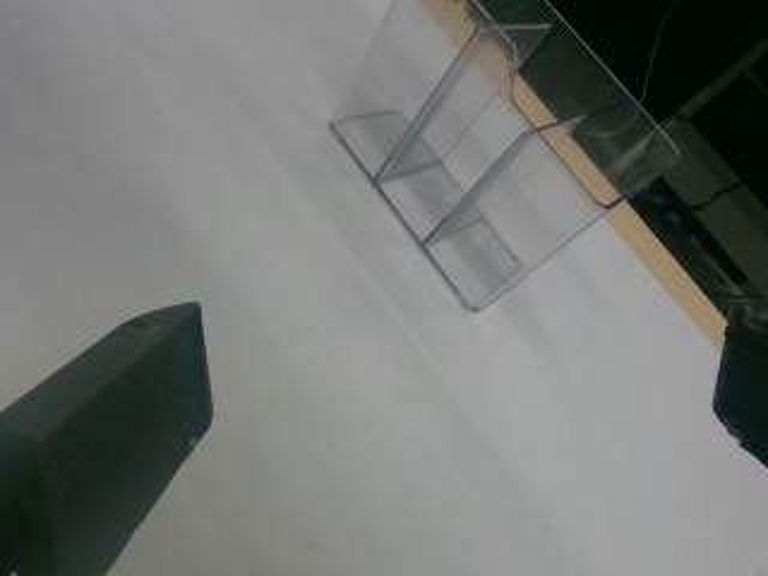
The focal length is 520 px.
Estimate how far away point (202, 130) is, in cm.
22.8
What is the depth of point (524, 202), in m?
0.211
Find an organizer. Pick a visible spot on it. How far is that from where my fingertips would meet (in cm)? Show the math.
Where the fingertips would meet: pixel (453, 317), depth ≈ 11.2 cm
Organizer: pixel (486, 104), depth ≈ 20.6 cm
Forward = object depth − fingertip depth = 20.6 − 11.2 = 9.4 cm
Right of the fingertips ≈ 2.0 cm
Down from the fingertips ≈ -7.9 cm
Distance = √(forward² + right² + down²) = √(9.4² + 2.0² + (-7.9)²) = 12.4 cm
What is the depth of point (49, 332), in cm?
15.7
